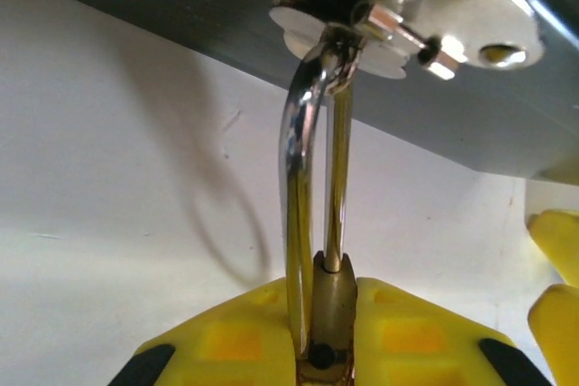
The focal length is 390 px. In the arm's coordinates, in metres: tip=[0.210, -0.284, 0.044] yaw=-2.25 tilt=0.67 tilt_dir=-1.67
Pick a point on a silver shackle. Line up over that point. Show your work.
Silver shackle: at (326, 70)
Spot straight below the gripper: (271, 262)
Error right in the picture ≈ -0.018 m (as if seen from straight overhead; perspective puts the point's pixel right of the landing spot)
Error up in the picture ≈ 0.050 m
Picture right, in the arm's axes = (cos(yaw), sin(yaw)) = (cos(-2.25), sin(-2.25)) = (-0.628, -0.778)
Picture up, in the arm's axes = (-sin(yaw), cos(yaw)) = (0.778, -0.628)
Move = error right · picture right + error up · picture up = -0.018 · (-0.628, -0.778) + 0.050 · (0.778, -0.628) = (0.050, -0.017) m
Goal = tip + move = (0.210, -0.284) + (0.050, -0.017) = (0.260, -0.301) m
Distance to move = √(0.050² + (-0.017)²) = 0.053 m
Lined up already (within 0.02 m)? 0.053 ≥ 0.02, so no
